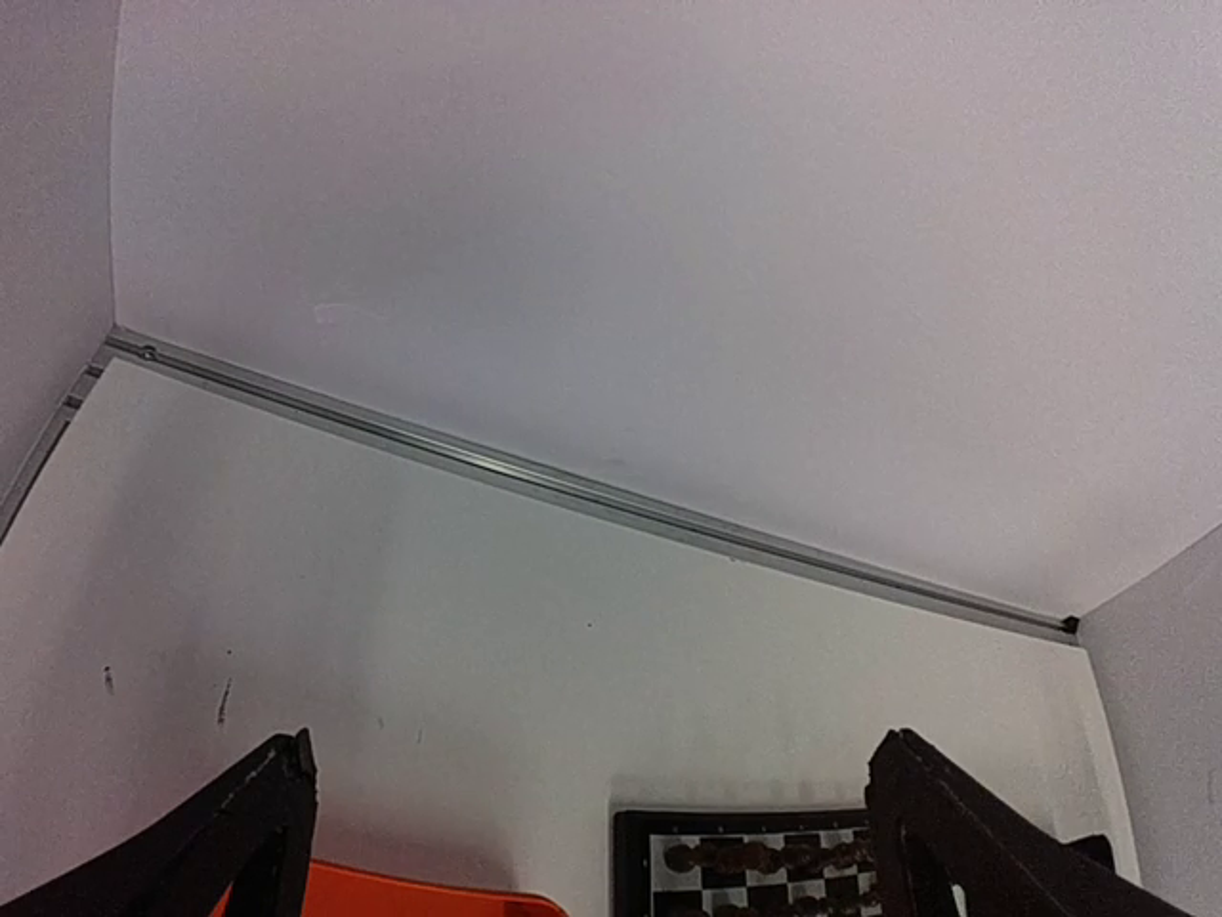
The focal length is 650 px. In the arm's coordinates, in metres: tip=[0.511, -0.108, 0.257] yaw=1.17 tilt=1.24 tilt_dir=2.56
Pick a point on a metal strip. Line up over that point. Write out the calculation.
Metal strip: pixel (401, 438)
Spot straight below the gripper: (356, 870)
Error right in the image ≈ -0.022 m (measured parallel to the ground, though from here the point appears right of the landing spot)
Error up in the image ≈ 0.278 m
Image right, in the arm's axes = (cos(yaw), sin(yaw)) = (cos(1.17), sin(1.17)) = (0.390, 0.921)
Image up, in the arm's axes = (-sin(yaw), cos(yaw)) = (-0.921, 0.390)
Move = error right * image right + error up * image up = -0.022 * (0.390, 0.921) + 0.278 * (-0.921, 0.390) = (-0.265, 0.088) m
New position = tip + move = (0.511, -0.108) + (-0.265, 0.088) = (0.246, -0.020) m
Distance to move = sqrt((-0.265)^2 + 0.088^2) = 0.279 m
Already lined up (within 0.02 m)? 0.279 >= 0.02, so no
